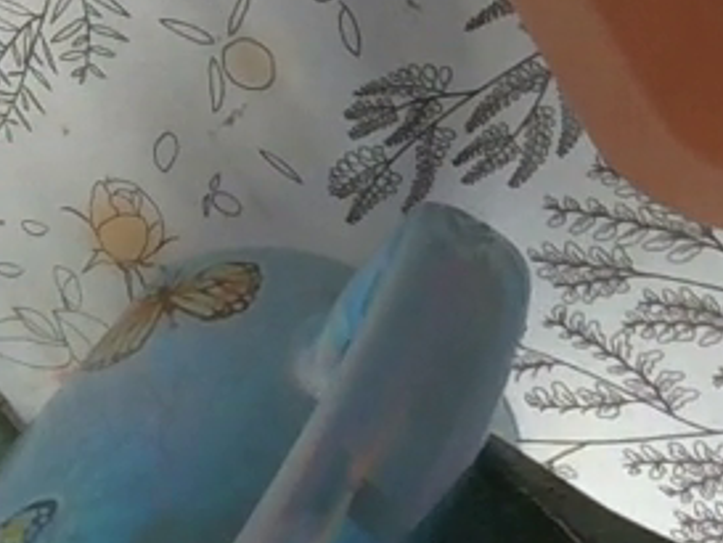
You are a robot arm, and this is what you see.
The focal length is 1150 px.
Pixel (131, 242) lies at roughly 21.5 centimetres from the camera.
Comparing pixel (255, 104) with pixel (676, 173), the object at greater depth is pixel (255, 104).
Depth comparison of pixel (496, 107) and pixel (703, 184): the farther is pixel (496, 107).
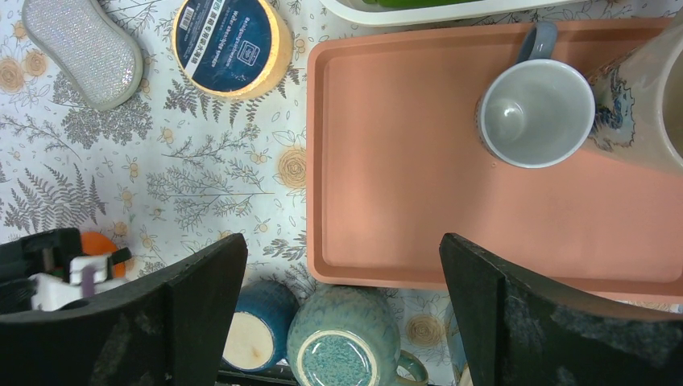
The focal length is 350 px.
Pixel (279, 17) lies at roughly 31.8 centimetres from the camera.
Comparing pixel (155, 321) with pixel (407, 315), the object at greater depth is pixel (407, 315).
Depth comparison of pixel (213, 293) and pixel (445, 150): the farther is pixel (445, 150).
